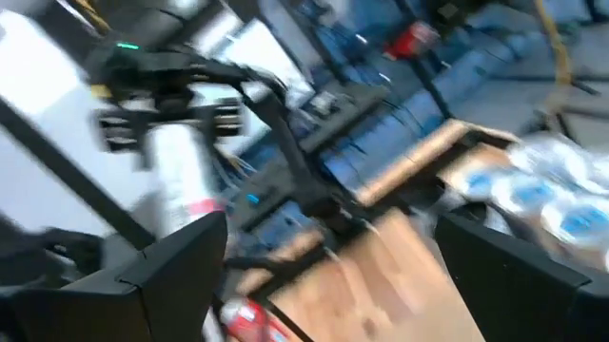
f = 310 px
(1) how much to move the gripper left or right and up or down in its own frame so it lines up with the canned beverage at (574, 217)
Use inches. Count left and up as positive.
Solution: [-7.1, -2.1]
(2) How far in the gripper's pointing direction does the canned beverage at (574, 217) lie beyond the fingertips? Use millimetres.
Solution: 101
